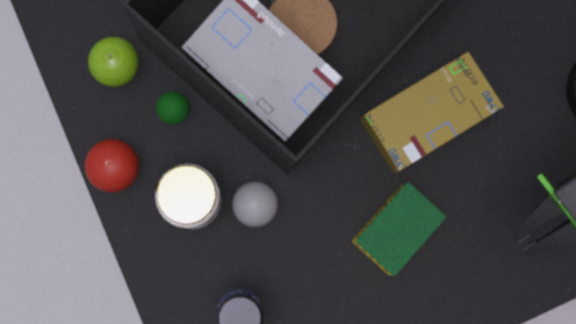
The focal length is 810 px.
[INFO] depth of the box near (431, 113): 103 centimetres
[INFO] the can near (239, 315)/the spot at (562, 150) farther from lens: the spot at (562, 150)
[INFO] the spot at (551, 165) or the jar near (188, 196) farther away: the spot at (551, 165)
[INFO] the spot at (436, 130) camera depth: 103 centimetres
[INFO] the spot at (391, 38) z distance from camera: 108 centimetres
